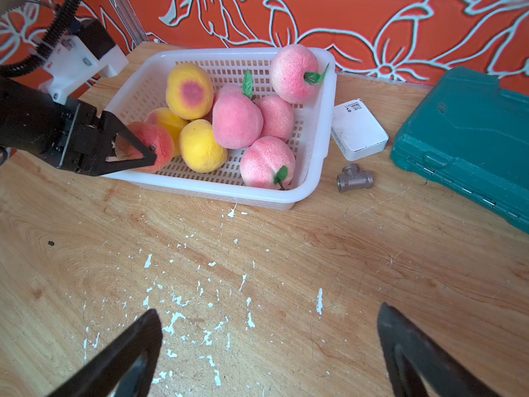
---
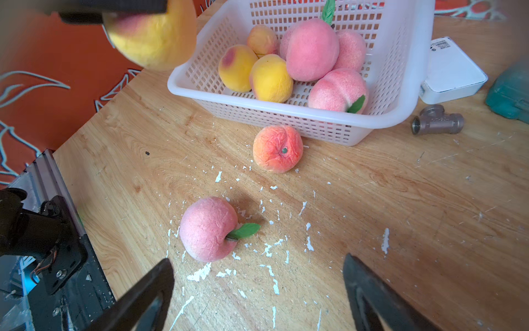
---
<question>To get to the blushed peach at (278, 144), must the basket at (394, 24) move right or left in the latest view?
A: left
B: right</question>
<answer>A</answer>
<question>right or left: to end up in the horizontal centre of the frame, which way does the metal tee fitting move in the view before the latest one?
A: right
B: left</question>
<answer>B</answer>
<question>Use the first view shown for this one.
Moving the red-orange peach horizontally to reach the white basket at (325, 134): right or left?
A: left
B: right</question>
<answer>B</answer>
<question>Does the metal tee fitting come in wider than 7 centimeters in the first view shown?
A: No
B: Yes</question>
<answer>A</answer>
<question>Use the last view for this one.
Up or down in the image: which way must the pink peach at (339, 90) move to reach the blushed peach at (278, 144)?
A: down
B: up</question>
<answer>A</answer>
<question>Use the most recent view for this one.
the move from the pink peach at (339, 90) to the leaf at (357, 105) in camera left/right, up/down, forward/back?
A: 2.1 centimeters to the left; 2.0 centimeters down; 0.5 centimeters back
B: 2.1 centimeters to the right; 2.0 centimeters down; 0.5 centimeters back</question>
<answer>B</answer>
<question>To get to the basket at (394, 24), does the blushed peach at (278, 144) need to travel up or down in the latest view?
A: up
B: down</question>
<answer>A</answer>
